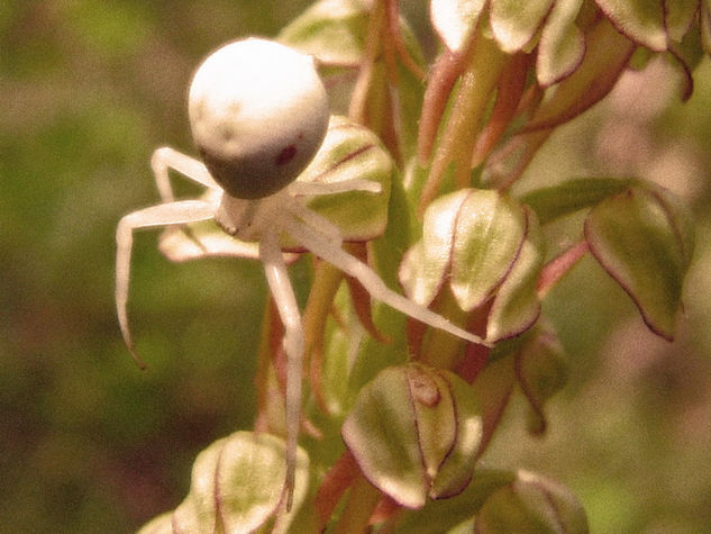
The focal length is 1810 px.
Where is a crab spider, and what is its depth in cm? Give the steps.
Position in the image: (261, 190)
Edges: (224, 48), (288, 504)
Size in the image = √((288 − 224)² + (504 − 48)²) = 460 px
True size ≈ 1.8 cm
Distance from the camera = focal length × true size / size in the image = 1810 × 1.8 / 460 = 7.1 cm
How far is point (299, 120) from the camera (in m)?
0.07
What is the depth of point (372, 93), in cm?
7.7
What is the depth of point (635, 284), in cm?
7.3
